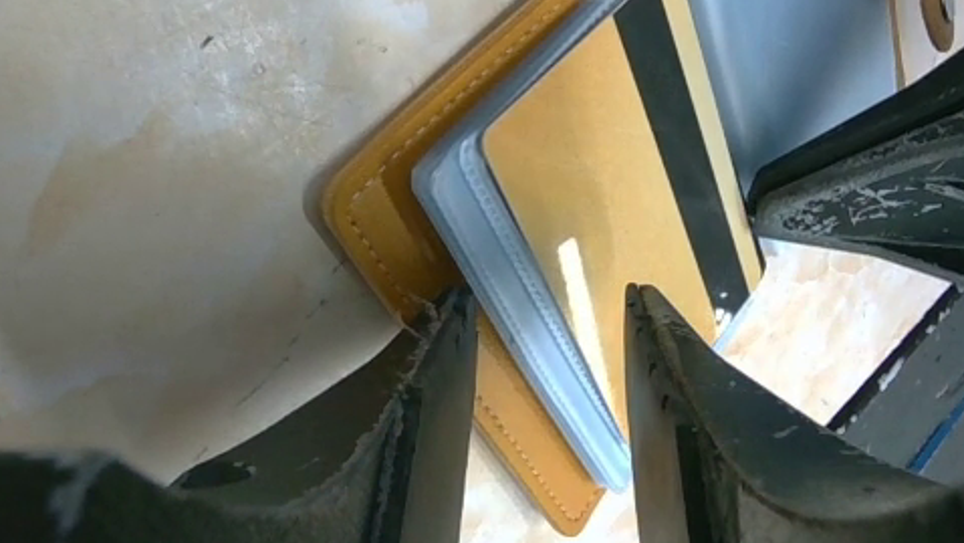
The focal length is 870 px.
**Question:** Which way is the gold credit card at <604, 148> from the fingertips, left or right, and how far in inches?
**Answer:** 0.4 inches right

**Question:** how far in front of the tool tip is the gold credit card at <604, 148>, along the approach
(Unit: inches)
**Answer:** 1.0 inches

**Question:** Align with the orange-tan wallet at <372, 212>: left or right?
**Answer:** Left

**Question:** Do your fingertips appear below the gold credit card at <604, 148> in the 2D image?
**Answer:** Yes

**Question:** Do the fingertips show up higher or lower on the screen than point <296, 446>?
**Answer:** Higher

